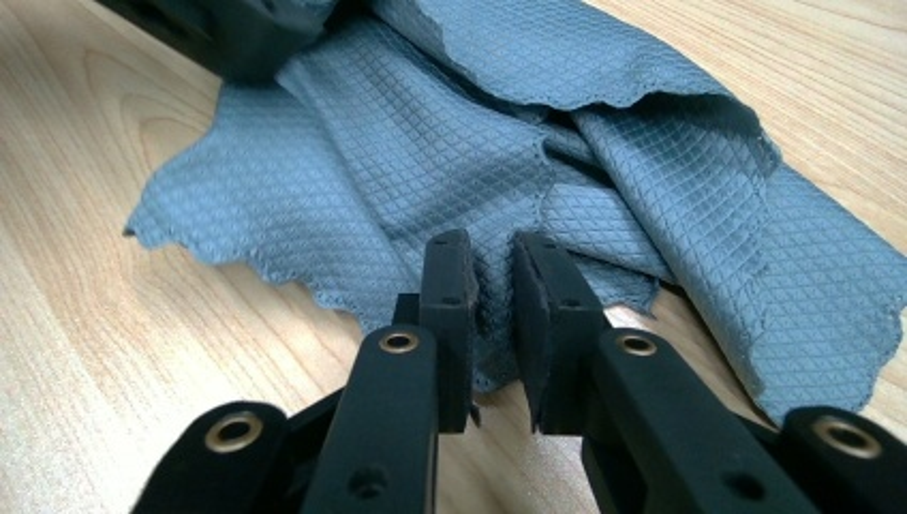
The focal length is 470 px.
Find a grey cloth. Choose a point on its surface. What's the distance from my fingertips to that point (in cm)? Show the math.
Where the fingertips would meet: at (489, 283), depth ~ 11.2 cm
Grey cloth: at (495, 118), depth ~ 10.6 cm
Ahead = object depth - fingertip depth = 10.6 - 11.2 = -0.6 cm
Right of the fingertips ~ 0.1 cm
Down from the fingertips ~ -3.8 cm
Total distance = sqrt(ahead**2 + right**2 + down**2) = sqrt((-0.6)**2 + 0.1**2 + (-3.8)**2) = 3.8 cm
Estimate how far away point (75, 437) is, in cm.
9.7
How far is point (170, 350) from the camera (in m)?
0.11
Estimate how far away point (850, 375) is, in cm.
9.1
